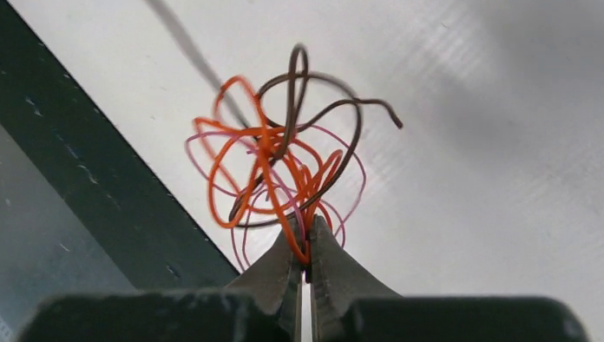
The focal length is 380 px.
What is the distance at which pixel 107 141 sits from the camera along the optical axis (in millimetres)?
353

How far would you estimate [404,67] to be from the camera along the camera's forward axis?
0.720 ft

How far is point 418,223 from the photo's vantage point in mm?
242

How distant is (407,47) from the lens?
21.6 cm

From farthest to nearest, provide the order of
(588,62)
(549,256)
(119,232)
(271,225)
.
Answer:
(119,232) > (271,225) > (549,256) > (588,62)

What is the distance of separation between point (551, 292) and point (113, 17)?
0.371 m

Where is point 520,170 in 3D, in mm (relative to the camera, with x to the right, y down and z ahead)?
(123, 0, 207)

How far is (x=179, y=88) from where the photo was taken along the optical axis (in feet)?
0.975

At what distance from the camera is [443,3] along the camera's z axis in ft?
0.663

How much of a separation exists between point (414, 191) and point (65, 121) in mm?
339

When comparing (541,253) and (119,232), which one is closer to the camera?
(541,253)

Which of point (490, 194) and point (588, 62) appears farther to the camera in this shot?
point (490, 194)

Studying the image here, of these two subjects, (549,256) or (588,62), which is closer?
(588,62)

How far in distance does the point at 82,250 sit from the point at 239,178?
9.93 inches

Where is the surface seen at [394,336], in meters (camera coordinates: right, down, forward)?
(0.008, 0.014, 0.030)

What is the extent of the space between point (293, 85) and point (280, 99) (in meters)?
0.017

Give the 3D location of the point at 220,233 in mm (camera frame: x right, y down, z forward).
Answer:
(-69, 53, 321)

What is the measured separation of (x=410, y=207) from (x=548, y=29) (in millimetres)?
122

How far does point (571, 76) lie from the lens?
18.6 centimetres

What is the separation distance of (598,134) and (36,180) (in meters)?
0.510

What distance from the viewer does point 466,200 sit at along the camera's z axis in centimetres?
22.5

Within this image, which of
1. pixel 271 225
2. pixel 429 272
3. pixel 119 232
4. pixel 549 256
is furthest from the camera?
pixel 119 232

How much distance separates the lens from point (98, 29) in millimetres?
318
